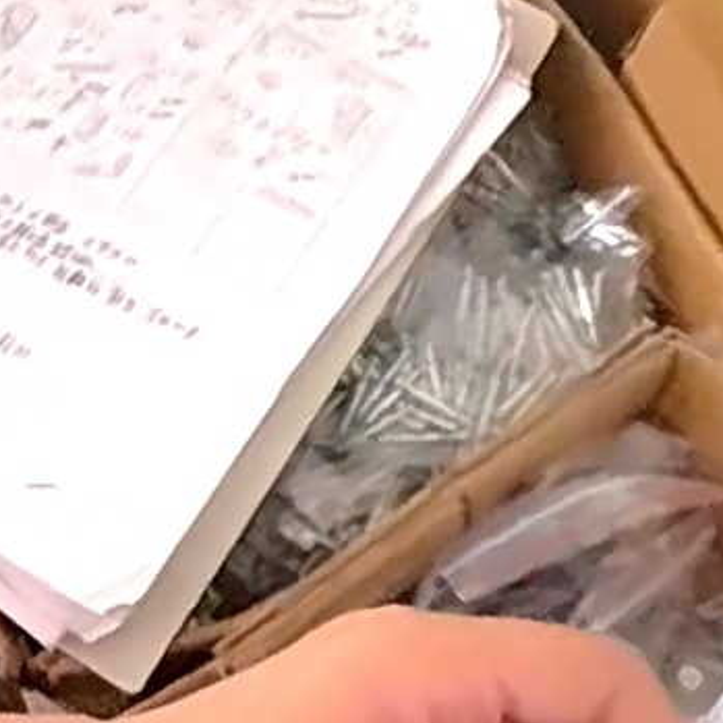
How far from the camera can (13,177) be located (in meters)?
0.45

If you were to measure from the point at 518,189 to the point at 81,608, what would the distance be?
0.863 ft

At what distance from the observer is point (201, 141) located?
1.523 feet

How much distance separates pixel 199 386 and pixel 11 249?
94mm

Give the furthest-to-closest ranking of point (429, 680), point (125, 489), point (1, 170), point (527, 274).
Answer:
1. point (527, 274)
2. point (1, 170)
3. point (125, 489)
4. point (429, 680)

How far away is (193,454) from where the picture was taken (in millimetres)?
402

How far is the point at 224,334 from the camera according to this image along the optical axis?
1.414 ft

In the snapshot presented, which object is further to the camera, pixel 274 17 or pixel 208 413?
pixel 274 17

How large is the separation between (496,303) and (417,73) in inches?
3.96

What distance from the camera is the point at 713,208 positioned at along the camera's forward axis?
1.571 ft

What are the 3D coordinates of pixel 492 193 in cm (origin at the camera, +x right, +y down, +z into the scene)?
(5.6, -7.3, 51.1)

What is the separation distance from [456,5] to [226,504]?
0.23m

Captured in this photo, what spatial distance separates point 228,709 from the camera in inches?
9.48

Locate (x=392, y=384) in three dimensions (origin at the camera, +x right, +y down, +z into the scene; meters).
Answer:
(0.012, 0.009, 0.461)

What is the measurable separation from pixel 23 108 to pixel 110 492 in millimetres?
170

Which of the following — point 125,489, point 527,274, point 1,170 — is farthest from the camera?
point 527,274

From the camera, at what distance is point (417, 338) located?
0.48 m

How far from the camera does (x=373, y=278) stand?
449mm

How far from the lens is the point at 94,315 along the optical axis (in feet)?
1.41

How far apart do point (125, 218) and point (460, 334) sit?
14.3 cm

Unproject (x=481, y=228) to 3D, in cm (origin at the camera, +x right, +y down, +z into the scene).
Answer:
(5.1, -5.7, 50.2)
